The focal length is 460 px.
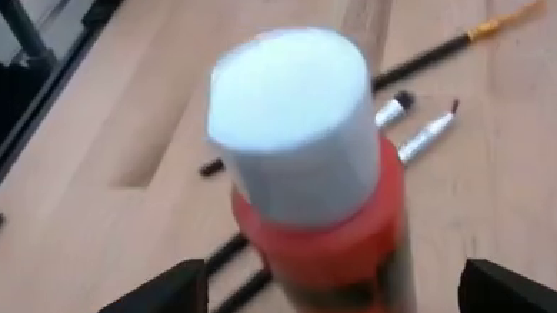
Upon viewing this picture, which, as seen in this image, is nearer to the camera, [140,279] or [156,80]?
[140,279]

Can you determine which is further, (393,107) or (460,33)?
(460,33)

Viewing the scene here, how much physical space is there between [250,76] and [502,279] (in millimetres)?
62

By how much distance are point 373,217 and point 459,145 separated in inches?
4.26

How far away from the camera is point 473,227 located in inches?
6.10

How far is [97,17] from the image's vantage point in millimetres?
338

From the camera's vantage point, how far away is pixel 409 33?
0.23 m

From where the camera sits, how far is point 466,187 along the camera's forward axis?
16.5cm

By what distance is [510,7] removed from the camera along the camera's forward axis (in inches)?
8.68

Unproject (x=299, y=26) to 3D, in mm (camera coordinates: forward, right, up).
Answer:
(261, 12, 71)

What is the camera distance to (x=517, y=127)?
0.576 feet

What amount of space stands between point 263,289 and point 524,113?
0.12 m

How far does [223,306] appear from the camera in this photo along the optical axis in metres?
0.16

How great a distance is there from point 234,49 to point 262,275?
0.476 ft

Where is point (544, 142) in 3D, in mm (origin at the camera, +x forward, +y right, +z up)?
(168, 99, 5)

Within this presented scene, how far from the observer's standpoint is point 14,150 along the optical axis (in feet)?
0.88

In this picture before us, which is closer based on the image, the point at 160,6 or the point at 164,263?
the point at 164,263

